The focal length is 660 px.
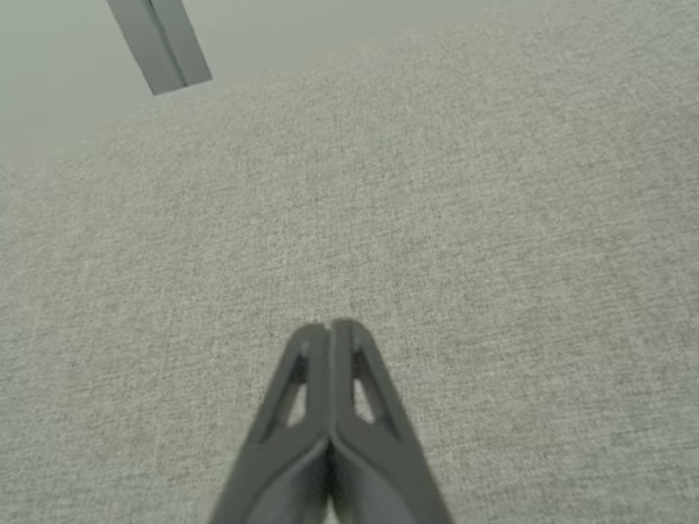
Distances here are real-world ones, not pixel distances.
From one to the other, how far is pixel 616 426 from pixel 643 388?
1.3 centimetres

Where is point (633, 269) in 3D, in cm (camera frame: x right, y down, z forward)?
(8.3, 0.3, 19.7)

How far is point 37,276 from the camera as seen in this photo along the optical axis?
26.7 centimetres

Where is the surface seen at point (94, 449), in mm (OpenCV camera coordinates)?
(-78, 57, 193)

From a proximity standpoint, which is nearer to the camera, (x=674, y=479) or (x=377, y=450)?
(x=377, y=450)

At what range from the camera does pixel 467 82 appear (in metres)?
0.300

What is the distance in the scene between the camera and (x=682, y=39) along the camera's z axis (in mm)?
287

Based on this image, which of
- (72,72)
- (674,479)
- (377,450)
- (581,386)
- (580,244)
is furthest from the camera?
(72,72)

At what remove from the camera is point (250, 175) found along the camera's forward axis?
0.284 metres

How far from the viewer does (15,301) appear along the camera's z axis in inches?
10.16

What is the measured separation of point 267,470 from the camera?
0.074 metres

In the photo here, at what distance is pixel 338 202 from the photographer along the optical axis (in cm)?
25.2

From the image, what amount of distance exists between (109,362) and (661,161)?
199 millimetres

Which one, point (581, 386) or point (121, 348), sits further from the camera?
point (121, 348)

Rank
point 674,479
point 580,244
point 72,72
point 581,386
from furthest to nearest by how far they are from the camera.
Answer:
1. point 72,72
2. point 580,244
3. point 581,386
4. point 674,479

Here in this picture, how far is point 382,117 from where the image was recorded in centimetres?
29.4

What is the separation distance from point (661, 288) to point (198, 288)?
149mm

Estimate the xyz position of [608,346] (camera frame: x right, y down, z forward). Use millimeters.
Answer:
(69, 23, 180)

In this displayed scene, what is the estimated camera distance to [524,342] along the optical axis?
0.614ft

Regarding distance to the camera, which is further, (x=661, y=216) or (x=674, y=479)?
(x=661, y=216)

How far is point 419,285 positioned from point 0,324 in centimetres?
16.5

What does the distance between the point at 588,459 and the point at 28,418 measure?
171 mm

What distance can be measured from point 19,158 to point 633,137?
0.327 meters
